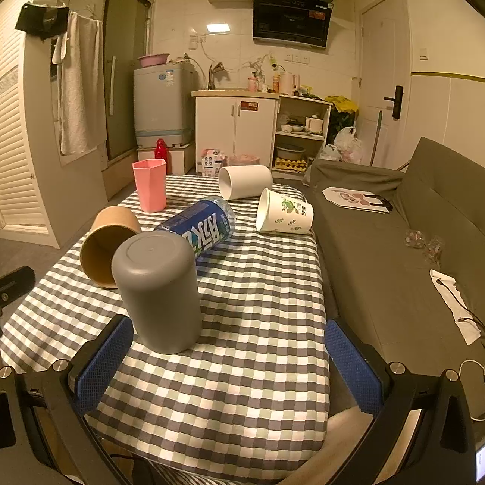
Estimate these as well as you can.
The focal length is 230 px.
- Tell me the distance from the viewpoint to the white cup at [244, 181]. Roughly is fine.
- 45 centimeters from the camera.
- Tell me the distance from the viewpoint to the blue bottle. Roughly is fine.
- 28 centimeters from the camera.
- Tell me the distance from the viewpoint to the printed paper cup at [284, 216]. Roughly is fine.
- 34 centimeters from the camera.
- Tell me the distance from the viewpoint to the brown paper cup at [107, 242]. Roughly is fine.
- 31 centimeters from the camera.
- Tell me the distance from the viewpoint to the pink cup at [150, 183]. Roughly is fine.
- 39 centimeters from the camera.
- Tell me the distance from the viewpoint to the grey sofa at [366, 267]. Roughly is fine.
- 62 centimeters from the camera.
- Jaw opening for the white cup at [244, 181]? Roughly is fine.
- Somewhere near 7 centimeters.
